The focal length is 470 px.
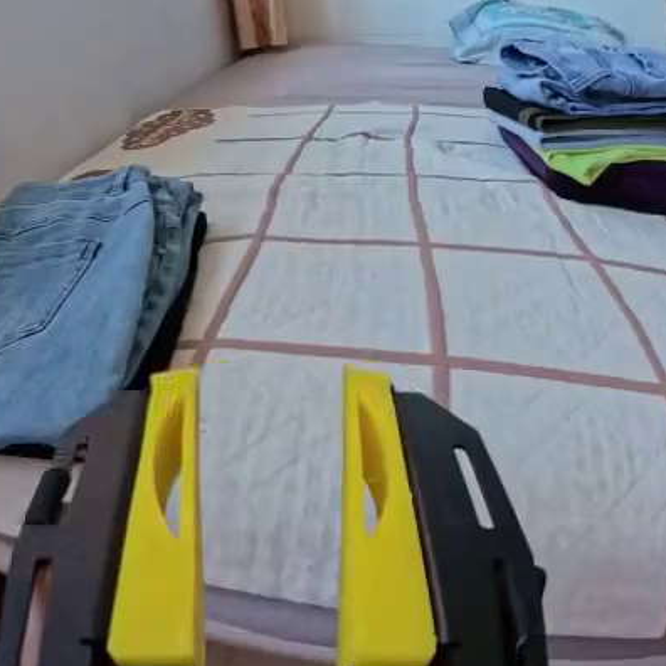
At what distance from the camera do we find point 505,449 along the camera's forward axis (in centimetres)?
32.3

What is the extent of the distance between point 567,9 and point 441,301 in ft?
7.843

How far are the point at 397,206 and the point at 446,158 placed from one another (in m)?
0.216

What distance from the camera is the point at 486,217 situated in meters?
0.613

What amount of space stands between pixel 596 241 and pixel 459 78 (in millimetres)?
1158

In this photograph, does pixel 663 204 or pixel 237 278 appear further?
pixel 663 204

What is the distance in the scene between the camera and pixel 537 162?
685 mm

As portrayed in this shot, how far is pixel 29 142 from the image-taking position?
0.814 metres

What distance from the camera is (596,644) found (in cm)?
26.5

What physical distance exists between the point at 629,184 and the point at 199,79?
1545 mm

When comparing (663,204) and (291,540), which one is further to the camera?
(663,204)

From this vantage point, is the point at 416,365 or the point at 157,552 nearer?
the point at 157,552

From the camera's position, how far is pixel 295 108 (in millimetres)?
1102

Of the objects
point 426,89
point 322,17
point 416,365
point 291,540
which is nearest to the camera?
point 291,540

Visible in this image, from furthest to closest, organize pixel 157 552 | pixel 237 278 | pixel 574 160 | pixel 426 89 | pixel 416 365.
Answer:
pixel 426 89
pixel 574 160
pixel 237 278
pixel 416 365
pixel 157 552

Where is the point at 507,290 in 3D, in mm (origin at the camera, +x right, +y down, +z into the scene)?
(180, -46, 477)

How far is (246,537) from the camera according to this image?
0.299m

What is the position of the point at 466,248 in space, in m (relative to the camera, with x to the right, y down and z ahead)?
(0.158, -0.100, 0.549)

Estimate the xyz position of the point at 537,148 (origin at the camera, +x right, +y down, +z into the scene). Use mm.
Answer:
(304, -270, 646)

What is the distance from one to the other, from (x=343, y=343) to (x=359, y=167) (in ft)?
1.491

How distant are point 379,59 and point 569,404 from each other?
1.816 meters

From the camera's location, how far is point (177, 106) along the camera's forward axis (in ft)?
4.128

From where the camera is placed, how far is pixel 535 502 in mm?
296
